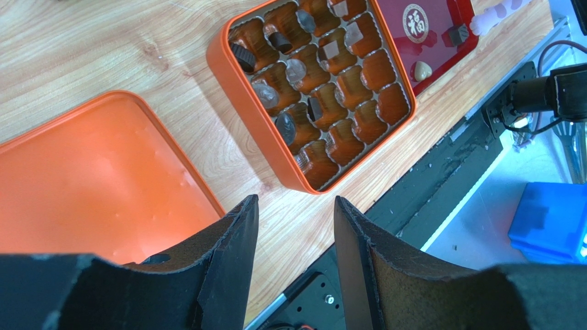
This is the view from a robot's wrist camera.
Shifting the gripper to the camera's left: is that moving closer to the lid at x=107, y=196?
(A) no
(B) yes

(B) yes

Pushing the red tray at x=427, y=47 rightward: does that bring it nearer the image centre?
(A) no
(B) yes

(A) no

